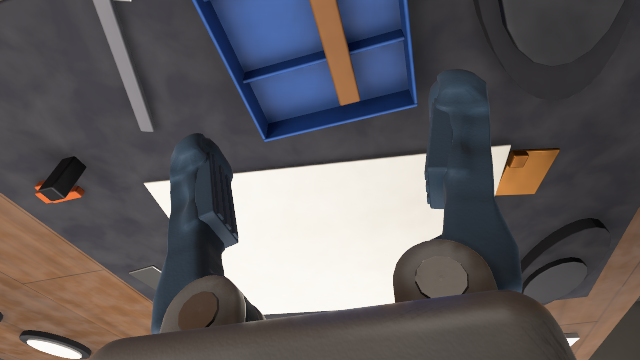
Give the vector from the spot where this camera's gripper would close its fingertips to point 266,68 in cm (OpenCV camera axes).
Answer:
(-4.5, -7.5, 16.7)

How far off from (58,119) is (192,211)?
32.7cm

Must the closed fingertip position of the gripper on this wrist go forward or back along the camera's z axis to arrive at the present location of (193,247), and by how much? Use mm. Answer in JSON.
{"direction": "back", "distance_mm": 32}

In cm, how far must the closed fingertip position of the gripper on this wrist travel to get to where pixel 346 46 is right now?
15.9

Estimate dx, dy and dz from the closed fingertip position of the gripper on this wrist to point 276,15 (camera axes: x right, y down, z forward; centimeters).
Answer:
(-3.4, -10.7, 14.1)

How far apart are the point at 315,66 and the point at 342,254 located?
28.9 cm

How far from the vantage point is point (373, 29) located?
270 mm

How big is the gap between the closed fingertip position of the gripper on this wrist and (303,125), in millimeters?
196

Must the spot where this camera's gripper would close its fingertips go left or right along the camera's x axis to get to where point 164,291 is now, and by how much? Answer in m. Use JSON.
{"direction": "left", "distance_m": 0.037}

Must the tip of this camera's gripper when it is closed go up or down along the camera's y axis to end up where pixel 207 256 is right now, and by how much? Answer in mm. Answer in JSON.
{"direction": "down", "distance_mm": 38}

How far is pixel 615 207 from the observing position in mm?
431

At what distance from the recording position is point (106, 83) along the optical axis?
0.306 metres

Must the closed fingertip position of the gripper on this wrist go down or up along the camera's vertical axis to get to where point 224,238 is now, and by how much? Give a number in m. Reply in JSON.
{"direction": "down", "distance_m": 0.036}

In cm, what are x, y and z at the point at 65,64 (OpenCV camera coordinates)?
(-21.6, -9.8, 29.3)

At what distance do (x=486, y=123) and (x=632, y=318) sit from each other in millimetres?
3036

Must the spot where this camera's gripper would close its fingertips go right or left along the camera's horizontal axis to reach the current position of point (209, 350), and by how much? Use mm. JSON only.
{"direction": "left", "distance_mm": 17}

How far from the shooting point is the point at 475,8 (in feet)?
0.854

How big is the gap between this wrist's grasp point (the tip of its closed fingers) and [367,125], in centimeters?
22.6

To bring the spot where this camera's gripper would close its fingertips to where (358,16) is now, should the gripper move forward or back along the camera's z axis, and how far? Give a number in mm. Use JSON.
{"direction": "forward", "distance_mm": 142}

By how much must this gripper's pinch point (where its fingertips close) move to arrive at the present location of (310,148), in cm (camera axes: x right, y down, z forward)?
(-1.0, -1.5, 23.8)
